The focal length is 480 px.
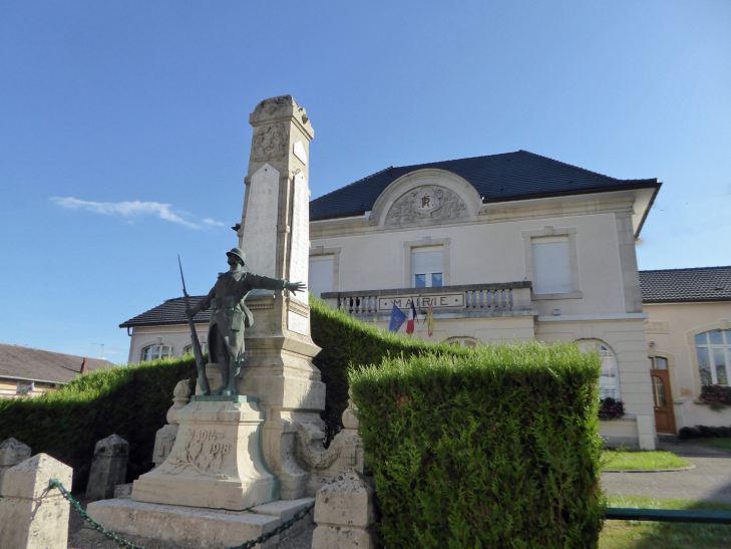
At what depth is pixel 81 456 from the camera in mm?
6676

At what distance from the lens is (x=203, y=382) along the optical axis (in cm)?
513

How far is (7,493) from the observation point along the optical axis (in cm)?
389

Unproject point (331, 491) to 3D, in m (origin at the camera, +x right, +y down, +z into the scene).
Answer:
(-0.23, 1.44, 3.20)

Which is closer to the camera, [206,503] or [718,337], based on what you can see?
[206,503]

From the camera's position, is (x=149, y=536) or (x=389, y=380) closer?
(x=389, y=380)

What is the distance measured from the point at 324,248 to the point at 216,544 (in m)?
13.5

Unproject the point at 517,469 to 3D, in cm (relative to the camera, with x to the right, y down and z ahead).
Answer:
(96, 122, 303)

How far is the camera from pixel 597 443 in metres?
2.95

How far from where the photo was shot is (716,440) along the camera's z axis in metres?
14.4

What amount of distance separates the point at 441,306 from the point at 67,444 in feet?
31.3

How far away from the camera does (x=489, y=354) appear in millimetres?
3536

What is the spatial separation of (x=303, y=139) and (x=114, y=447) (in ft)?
15.6

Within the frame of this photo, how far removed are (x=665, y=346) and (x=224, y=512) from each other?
656 inches

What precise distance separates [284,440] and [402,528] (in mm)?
2133

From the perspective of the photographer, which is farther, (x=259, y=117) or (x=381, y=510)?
(x=259, y=117)

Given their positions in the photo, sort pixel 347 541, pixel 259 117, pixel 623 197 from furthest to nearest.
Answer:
pixel 623 197 > pixel 259 117 > pixel 347 541

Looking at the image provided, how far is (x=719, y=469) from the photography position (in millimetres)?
8564

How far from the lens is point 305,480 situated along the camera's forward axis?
5059 millimetres

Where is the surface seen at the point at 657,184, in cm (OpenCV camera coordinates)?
(825, -255, 1362)

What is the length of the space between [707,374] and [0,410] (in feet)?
61.2

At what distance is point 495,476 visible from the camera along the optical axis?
10.1 ft

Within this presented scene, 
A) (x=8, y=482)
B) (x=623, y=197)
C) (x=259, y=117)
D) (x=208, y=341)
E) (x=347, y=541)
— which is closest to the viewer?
(x=347, y=541)
